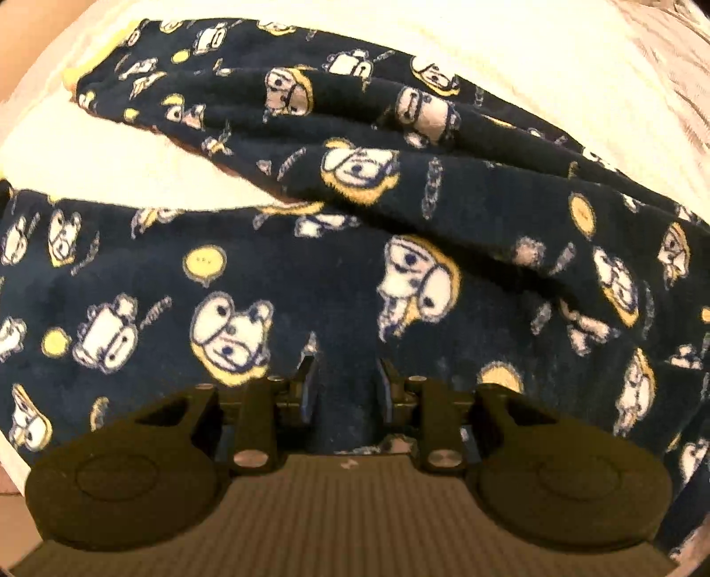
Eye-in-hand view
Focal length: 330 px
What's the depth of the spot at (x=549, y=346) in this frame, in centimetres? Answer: Maybe 18.7 cm.
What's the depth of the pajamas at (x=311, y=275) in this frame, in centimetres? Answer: Maybe 20.1 cm.
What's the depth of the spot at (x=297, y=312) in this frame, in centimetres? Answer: Maybe 19.4 cm.
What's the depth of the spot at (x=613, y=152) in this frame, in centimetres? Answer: Maybe 26.3 cm.
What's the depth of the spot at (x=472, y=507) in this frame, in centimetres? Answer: Maybe 4.6 cm.
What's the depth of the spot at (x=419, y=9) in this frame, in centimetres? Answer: Maybe 32.9 cm.
